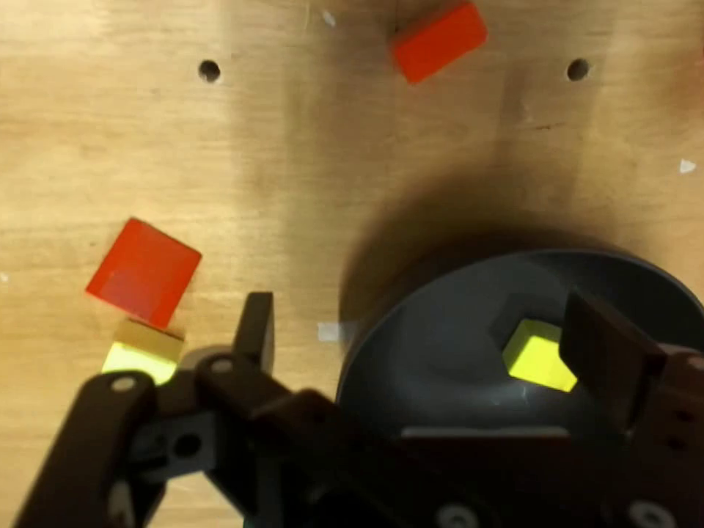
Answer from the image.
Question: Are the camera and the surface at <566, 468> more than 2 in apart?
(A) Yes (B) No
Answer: A

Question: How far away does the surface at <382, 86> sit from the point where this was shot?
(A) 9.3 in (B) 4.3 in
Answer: A

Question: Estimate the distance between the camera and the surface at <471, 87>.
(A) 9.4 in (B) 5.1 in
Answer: A

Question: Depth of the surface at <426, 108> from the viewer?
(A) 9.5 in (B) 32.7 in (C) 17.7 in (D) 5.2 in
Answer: A

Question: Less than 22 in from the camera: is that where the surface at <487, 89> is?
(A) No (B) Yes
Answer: B

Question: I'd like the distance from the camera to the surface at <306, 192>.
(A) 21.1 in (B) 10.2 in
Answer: B

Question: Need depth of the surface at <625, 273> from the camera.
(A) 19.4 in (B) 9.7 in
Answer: B

